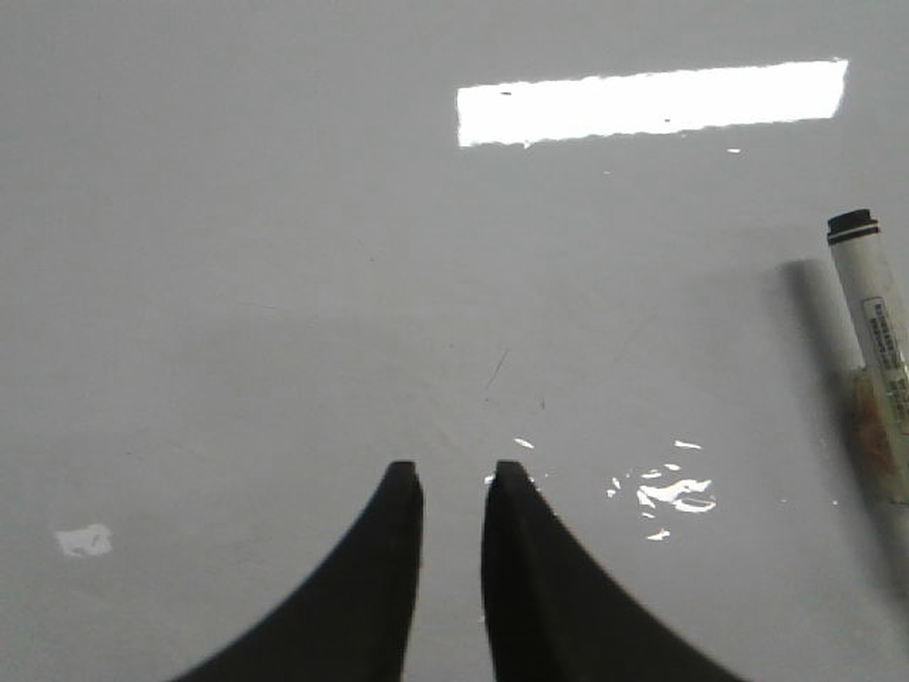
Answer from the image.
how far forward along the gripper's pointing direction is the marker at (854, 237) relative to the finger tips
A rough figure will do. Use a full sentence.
In the gripper's forward direction, the gap from the tips to the marker at (854, 237) measures 5in.
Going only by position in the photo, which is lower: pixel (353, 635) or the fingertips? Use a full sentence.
In the photo, pixel (353, 635) appears lower than the fingertips.
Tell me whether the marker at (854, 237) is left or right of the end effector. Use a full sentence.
To grasp the marker at (854, 237), the jaws have to slide right.
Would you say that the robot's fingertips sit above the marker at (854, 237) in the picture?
No.
